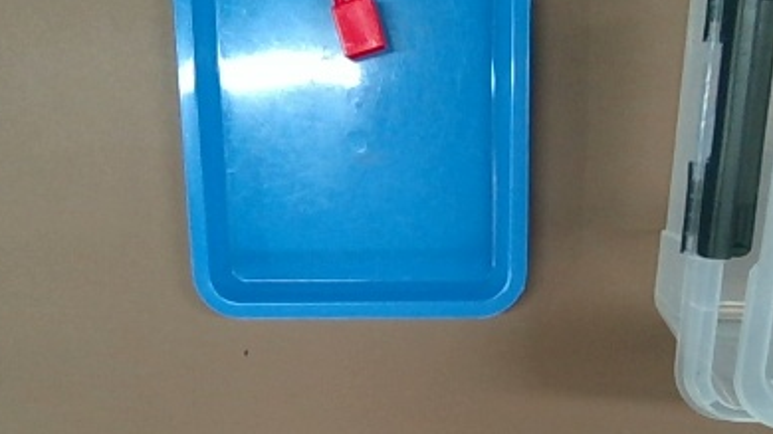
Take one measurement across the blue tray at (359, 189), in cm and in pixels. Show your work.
Physical size ≈ 26.1 cm
Edges: (181, 91), (526, 91)
Size in the image = 526 − 181 = 345 px
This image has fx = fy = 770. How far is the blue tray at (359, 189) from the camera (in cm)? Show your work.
Distance = focal length × physical size / size in the image = 770 × 26.1 / 345 = 58.3 cm
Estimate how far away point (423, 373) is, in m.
0.649
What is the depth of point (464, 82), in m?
0.599
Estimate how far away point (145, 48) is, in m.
0.601
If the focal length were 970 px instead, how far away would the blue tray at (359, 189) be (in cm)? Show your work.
Distance = focal length × physical size / size in the image = 970 × 26.1 / 345 = 73.4 cm
